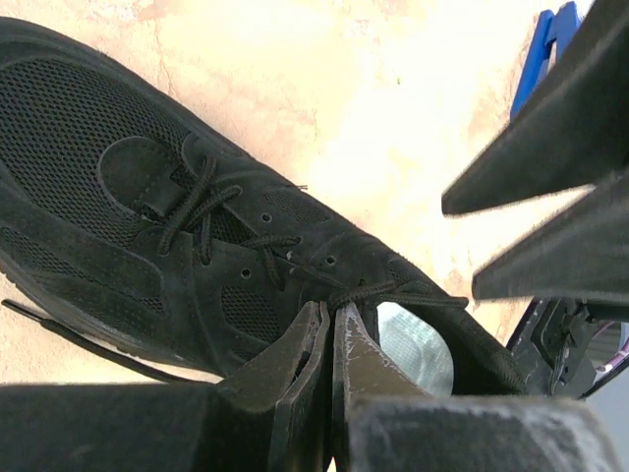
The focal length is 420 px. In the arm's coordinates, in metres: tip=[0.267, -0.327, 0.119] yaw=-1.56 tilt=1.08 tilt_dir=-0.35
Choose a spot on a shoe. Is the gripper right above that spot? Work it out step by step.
Shoe: at (170, 250)
Where the gripper would land: (234, 305)
Gap right in the picture ≈ -0.048 m
Gap up in the picture ≈ 0.022 m
Picture right, in the arm's axes = (cos(yaw), sin(yaw)) = (cos(-1.56), sin(-1.56)) = (0.011, -1.000)
Picture up, in the arm's axes = (-sin(yaw), cos(yaw)) = (1.000, 0.011)
Move = gap right * picture right + gap up * picture up = -0.048 * (0.011, -1.000) + 0.022 * (1.000, 0.011) = (0.021, 0.048) m
New position = tip + move = (0.267, -0.327) + (0.021, 0.048) = (0.288, -0.279) m
Distance to move = sqrt(0.021^2 + 0.048^2) = 0.052 m
Lined up (within 0.02 m)? 0.052 >= 0.02, so no
